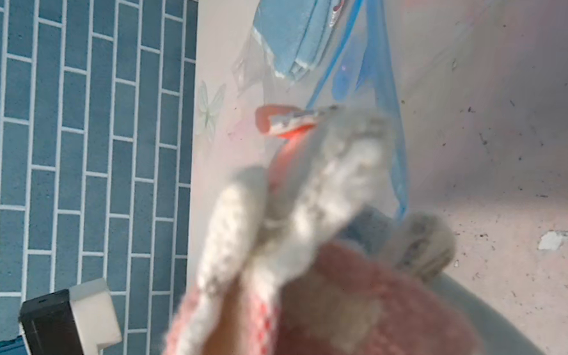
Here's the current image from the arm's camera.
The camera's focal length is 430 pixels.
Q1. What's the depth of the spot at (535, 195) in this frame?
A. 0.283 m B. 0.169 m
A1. A

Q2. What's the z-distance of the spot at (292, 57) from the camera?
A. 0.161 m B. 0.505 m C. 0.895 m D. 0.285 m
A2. B

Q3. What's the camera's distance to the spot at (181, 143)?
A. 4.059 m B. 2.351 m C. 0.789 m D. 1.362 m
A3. C

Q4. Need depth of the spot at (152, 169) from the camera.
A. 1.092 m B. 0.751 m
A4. B

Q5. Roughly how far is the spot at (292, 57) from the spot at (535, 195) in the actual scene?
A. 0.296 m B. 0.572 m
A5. A

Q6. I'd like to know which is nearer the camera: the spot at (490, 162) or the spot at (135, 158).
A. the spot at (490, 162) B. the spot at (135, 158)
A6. A

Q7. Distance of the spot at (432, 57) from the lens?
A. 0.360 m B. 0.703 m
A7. A

